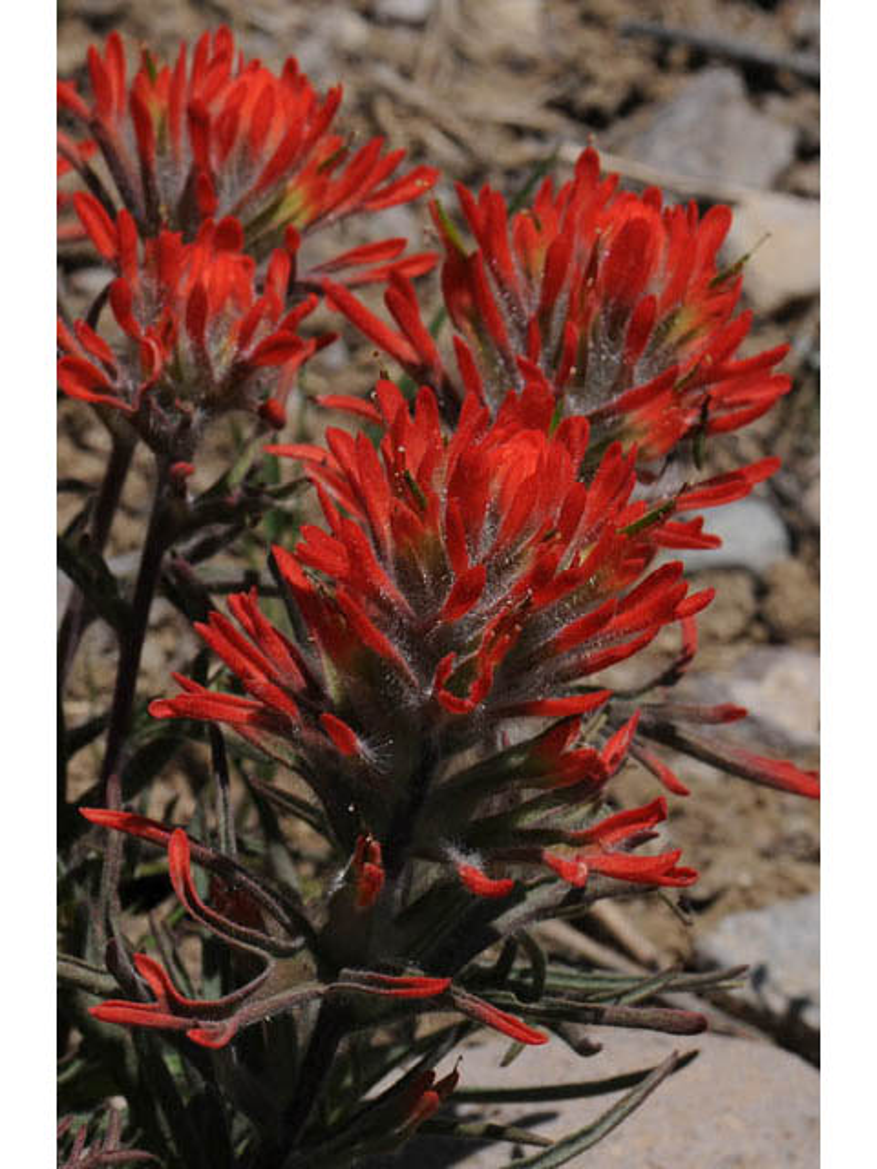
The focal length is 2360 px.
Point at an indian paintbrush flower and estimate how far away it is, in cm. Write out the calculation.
Pixel: (587, 315)
Endpoints: (327, 285), (784, 351)
Apparent size = sqrt((784 - 327)^2 + (351 - 285)^2) = 462 px
Actual size: about 5.7 cm
Distance from the camera = focal length * actual size / apparent size = 2360 * 5.7 / 462 = 29.1 cm
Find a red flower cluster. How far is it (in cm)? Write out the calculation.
Pixel: (452, 629)
Endpoints: (364, 897), (550, 399)
Apparent size = sqrt((550 - 364)^2 + (897 - 399)^2) = 532 px
Actual size: about 5.6 cm
Distance from the camera = focal length * actual size / apparent size = 2360 * 5.6 / 532 = 24.8 cm
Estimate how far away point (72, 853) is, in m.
0.325
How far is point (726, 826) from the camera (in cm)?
42.8
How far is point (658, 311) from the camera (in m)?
0.288
